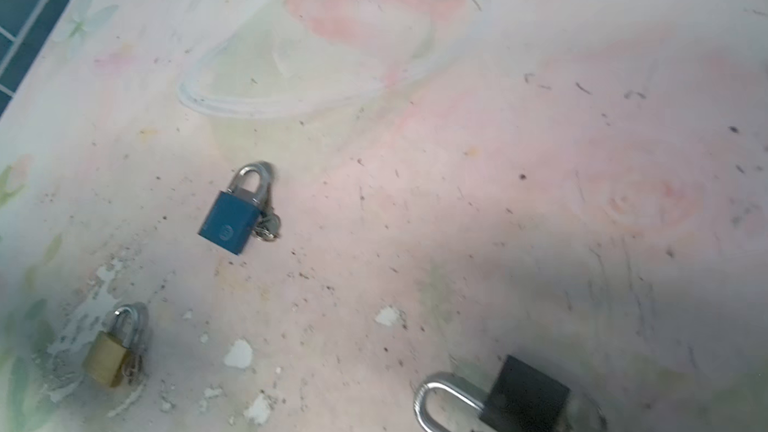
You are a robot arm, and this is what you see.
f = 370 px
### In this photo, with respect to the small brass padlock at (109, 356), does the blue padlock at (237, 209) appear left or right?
Right.

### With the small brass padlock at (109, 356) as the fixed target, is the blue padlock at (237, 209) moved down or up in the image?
Down.

